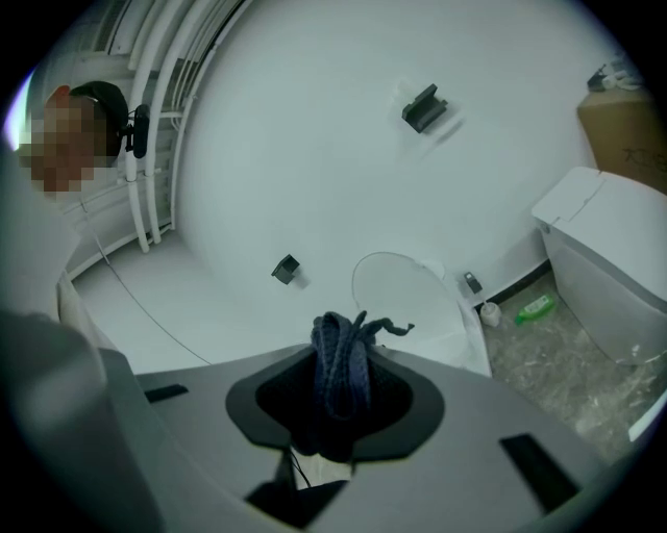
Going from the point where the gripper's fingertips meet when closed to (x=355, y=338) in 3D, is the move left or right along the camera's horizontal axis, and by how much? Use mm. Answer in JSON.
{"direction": "right", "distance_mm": 19}

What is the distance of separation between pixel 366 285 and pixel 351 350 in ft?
1.629

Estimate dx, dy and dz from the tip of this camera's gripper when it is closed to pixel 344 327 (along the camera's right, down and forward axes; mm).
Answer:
(12, -13, -4)

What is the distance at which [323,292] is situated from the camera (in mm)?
1099

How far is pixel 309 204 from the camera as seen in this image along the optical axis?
81.3 cm

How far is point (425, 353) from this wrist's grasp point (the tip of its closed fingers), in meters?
0.582

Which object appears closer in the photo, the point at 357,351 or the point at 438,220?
the point at 357,351

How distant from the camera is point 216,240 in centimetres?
128.2

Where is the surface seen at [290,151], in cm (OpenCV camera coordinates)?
(-24.5, -60.7, 69.1)

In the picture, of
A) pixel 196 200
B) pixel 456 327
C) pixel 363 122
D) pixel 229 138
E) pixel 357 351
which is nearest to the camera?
pixel 357 351

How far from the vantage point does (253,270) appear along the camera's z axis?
49.95 inches

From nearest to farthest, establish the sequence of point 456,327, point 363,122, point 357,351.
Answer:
point 357,351
point 456,327
point 363,122

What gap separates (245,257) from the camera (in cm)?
122.8

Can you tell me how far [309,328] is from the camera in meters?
1.420

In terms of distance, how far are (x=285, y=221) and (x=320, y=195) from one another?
11.53 inches

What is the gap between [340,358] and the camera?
88 millimetres

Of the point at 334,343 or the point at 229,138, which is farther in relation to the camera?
the point at 229,138

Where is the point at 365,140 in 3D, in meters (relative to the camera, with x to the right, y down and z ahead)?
(0.121, -0.557, 0.568)

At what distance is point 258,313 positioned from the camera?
5.386 feet

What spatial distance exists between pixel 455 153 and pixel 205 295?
2344mm

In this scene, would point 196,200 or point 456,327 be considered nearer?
point 456,327

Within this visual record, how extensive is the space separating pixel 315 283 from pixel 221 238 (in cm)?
99.1

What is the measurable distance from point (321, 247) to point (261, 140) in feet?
2.399

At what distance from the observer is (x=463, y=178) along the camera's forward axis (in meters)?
0.505

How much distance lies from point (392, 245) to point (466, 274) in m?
0.410

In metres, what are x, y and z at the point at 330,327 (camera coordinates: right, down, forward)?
(-0.005, 0.042, 0.106)

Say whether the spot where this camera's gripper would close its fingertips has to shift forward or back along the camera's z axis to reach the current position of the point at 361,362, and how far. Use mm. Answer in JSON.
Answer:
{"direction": "back", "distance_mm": 24}
